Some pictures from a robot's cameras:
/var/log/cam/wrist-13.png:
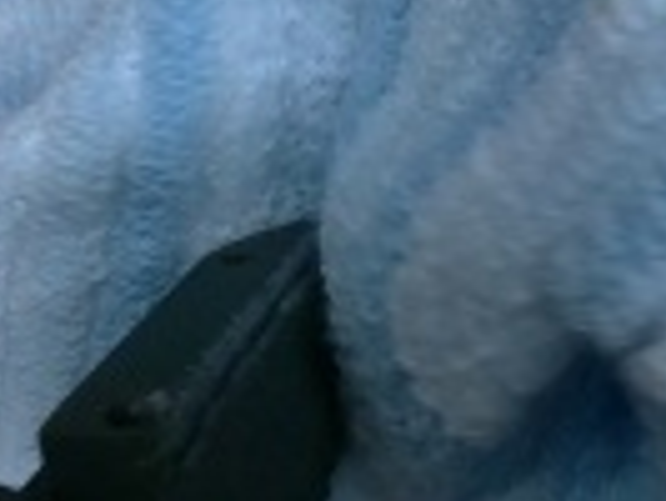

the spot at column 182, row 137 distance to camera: 4.1 in
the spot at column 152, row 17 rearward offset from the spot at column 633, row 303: 1.0 in
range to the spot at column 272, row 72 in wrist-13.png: 3.9 in
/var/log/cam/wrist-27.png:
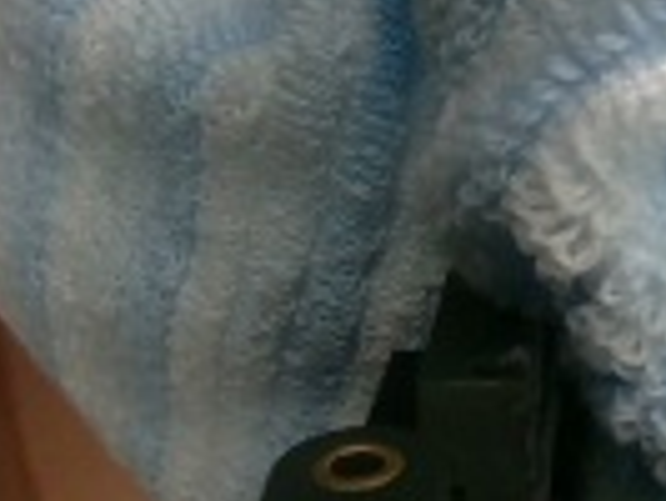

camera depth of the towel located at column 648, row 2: 2.8 in
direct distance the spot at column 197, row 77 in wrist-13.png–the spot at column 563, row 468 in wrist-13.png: 1.8 in
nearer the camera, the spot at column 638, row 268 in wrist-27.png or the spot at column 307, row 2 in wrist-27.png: the spot at column 638, row 268 in wrist-27.png
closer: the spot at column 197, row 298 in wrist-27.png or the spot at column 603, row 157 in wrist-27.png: the spot at column 603, row 157 in wrist-27.png
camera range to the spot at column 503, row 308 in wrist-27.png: 3.2 in
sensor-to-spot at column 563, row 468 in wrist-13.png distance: 3.6 in
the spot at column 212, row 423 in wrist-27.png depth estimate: 4.4 in
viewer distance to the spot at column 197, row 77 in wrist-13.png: 4.0 in
